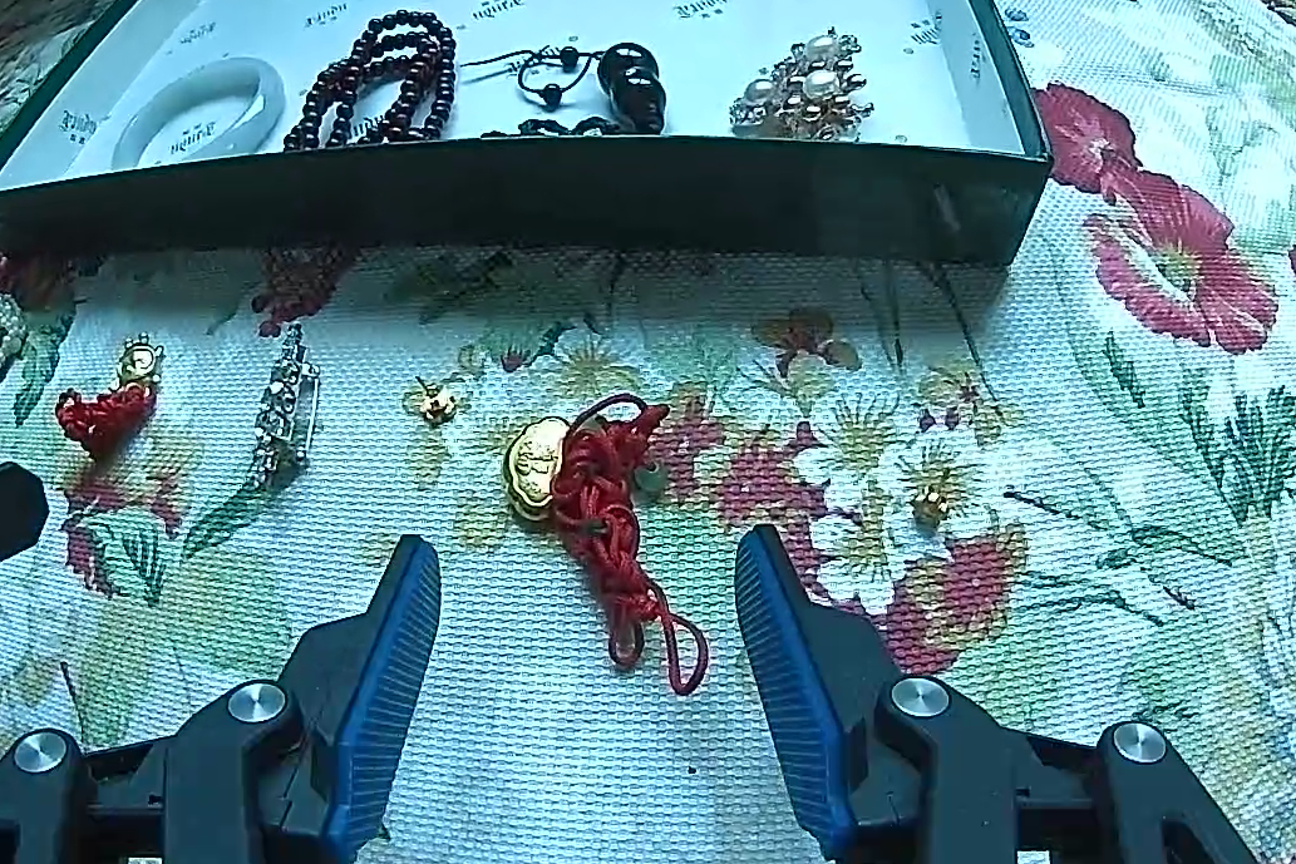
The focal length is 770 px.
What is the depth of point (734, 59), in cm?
21.6
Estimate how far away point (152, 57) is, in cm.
28.9
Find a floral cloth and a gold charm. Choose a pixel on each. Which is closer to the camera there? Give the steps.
Floral cloth: at (1245, 453), depth ≈ 12.6 cm
Gold charm: at (533, 459), depth ≈ 14.8 cm
Comparison: 12.6 < 14.8
Closer to the camera: floral cloth
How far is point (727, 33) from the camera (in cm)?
22.5
